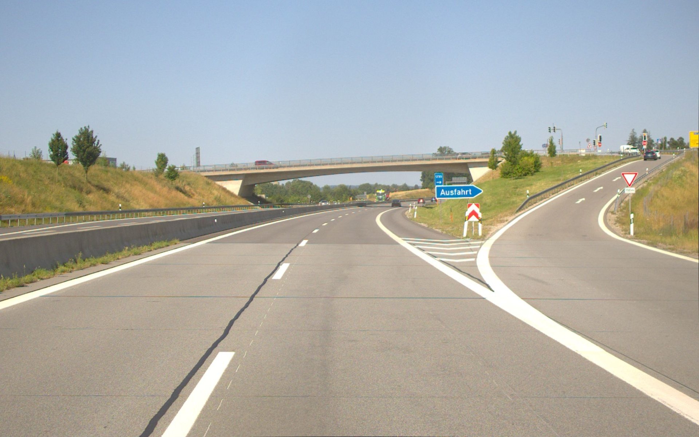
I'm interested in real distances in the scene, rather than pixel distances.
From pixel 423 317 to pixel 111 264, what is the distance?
44.1 feet

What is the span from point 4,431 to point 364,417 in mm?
2424

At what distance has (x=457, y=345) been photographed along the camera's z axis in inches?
519

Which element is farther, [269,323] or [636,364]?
[269,323]

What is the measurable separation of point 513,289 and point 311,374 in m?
10.9

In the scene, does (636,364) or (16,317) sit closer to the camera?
(636,364)

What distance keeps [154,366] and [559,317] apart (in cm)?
669

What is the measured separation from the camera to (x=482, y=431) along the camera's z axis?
824 centimetres

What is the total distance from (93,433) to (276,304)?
32.4 feet

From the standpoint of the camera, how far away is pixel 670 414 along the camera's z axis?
9.01 meters

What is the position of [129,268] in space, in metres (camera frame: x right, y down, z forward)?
(-4.60, 1.15, 26.36)

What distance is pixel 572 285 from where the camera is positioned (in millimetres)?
22564

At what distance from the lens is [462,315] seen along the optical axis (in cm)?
1642

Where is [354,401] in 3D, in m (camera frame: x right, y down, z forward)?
(0.06, 1.40, 9.39)

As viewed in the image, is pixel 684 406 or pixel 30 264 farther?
pixel 30 264

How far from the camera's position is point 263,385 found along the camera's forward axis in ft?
33.1

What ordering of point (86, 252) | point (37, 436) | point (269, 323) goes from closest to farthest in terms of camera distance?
point (37, 436) → point (269, 323) → point (86, 252)

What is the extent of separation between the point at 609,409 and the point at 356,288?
39.0 feet

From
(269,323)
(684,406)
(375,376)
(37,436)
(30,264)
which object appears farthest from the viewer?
(30,264)

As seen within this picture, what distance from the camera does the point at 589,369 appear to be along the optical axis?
11367 mm

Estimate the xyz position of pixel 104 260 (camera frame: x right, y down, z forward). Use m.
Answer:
(-5.51, 1.05, 28.37)

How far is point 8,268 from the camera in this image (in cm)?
2180

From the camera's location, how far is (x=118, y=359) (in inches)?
467
